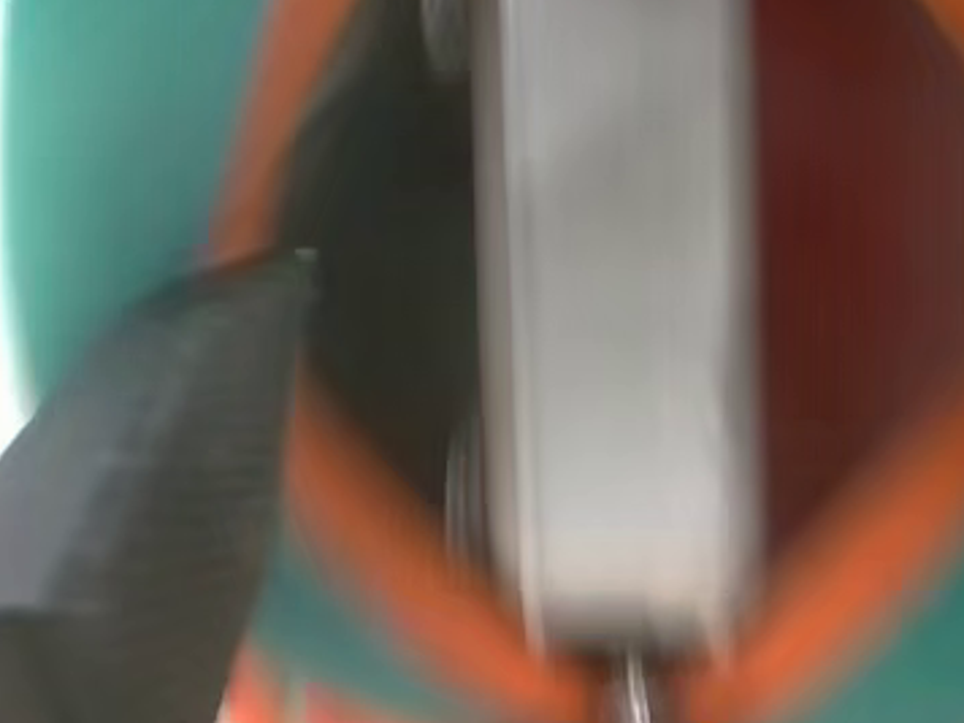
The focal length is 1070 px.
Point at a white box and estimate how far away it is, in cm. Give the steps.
Pixel: (610, 226)
Endpoints: (476, 254), (752, 248)
Apparent size = √((752 - 476)² + (254 - 248)²) = 276 px
Actual size ≈ 2.5 cm
Distance = focal length · actual size / apparent size = 1070 · 2.5 / 276 = 9.7 cm
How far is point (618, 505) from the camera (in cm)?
10.2
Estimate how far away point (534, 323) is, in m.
0.098
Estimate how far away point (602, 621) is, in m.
0.105
